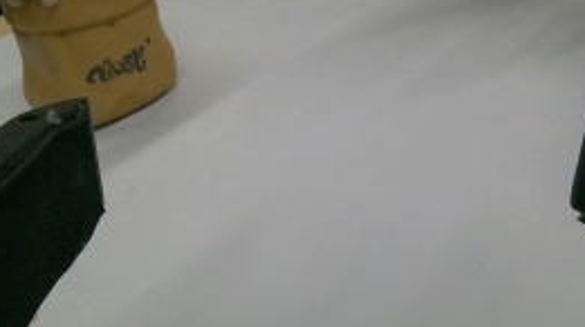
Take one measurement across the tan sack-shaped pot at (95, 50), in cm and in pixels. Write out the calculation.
Physical span: about 7.0 cm
Edge pixels: (21, 55), (157, 19)
Span in the image = sqrt((157 - 21)^2 + (55 - 19)^2) = 141 px
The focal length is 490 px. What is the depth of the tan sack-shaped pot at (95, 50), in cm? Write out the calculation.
Distance = focal length * physical span / span in the image = 490 * 7.0 / 141 = 24.3 cm
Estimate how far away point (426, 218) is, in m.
0.203
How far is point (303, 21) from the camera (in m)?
0.358
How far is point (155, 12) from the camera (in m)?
0.270
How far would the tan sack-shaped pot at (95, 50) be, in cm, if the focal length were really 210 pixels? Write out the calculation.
Distance = focal length * physical span / span in the image = 210 * 7.0 / 141 = 10.4 cm
